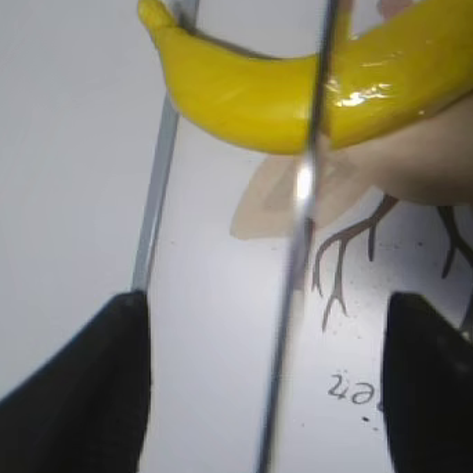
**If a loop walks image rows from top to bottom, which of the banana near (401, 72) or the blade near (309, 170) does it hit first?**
the banana

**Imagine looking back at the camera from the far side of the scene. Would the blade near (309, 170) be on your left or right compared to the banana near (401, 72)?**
right

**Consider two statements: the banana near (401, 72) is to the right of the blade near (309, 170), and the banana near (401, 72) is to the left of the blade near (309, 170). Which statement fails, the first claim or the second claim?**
the second claim

